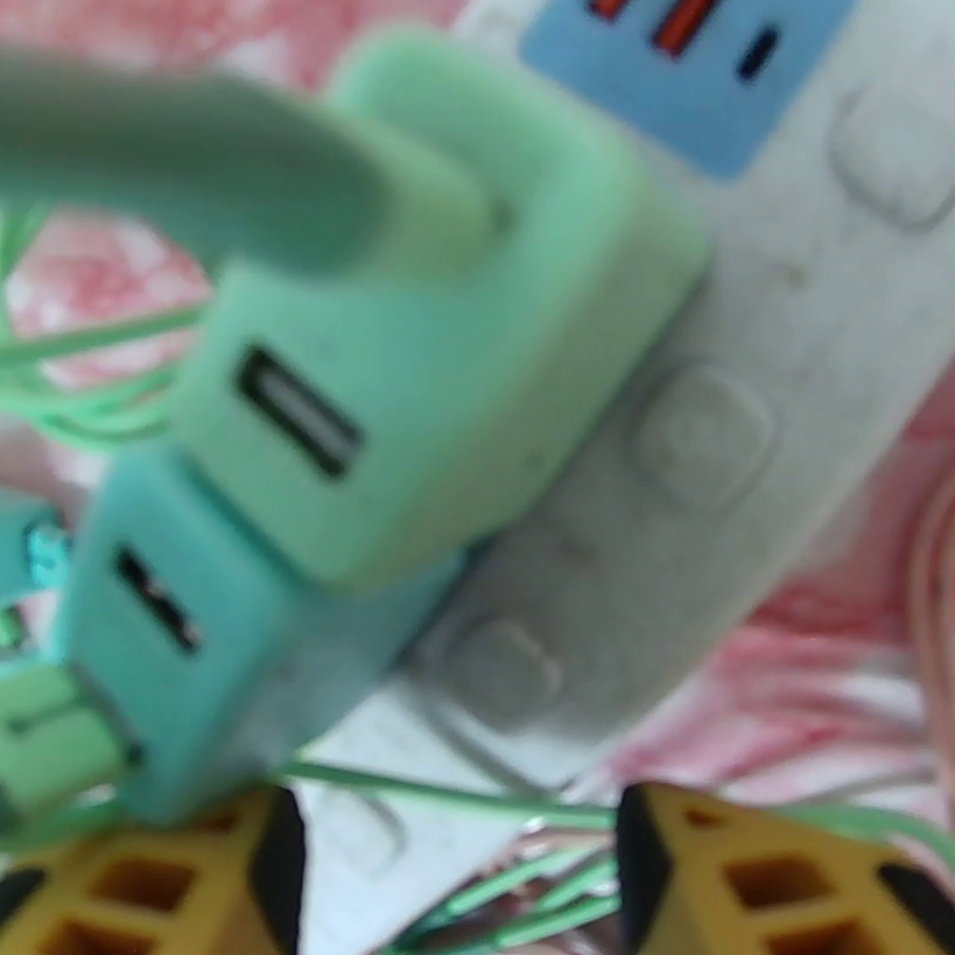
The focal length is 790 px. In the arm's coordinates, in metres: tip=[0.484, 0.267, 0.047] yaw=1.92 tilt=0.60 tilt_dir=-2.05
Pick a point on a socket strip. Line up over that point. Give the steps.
Socket strip: pixel (898, 180)
Spot straight below the gripper: (519, 787)
Gap right in the image ≈ 0.049 m
Gap up in the image ≈ 0.080 m
Image right, in the arm's axes = (cos(yaw), sin(yaw)) = (cos(1.92), sin(1.92)) = (-0.342, 0.940)
Image up, in the arm's axes = (-sin(yaw), cos(yaw)) = (-0.940, -0.342)
Move = gap right × image right + gap up × image up = 0.049 × (-0.342, 0.940) + 0.080 × (-0.940, -0.342) = (-0.092, 0.019) m
New position = tip + move = (0.484, 0.267) + (-0.092, 0.019) = (0.392, 0.286) m
Distance to move = √((-0.092)² + 0.019²) = 0.094 m
Lined up to begin with (within 0.02 m)? 0.094 ≥ 0.02, so no
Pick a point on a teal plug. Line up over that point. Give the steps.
Teal plug: pixel (385, 425)
Spot straight below the gripper: (519, 787)
Gap right in the image ≈ 0.008 m, after correcting for the viewing angle (in raw pixels, the point is left of the landing spot)
Gap up in the image ≈ 0.052 m
Image right, in the arm's axes = (cos(yaw), sin(yaw)) = (cos(1.92), sin(1.92)) = (-0.342, 0.940)
Image up, in the arm's axes = (-sin(yaw), cos(yaw)) = (-0.940, -0.342)
Move = gap right × image right + gap up × image up = 0.008 × (-0.342, 0.940) + 0.052 × (-0.940, -0.342) = (-0.052, -0.010) m
New position = tip + move = (0.484, 0.267) + (-0.052, -0.010) = (0.432, 0.257) m
Distance to move = √((-0.052)² + (-0.010)²) = 0.053 m
Lined up to begin with (within 0.02 m)? 0.053 ≥ 0.02, so no
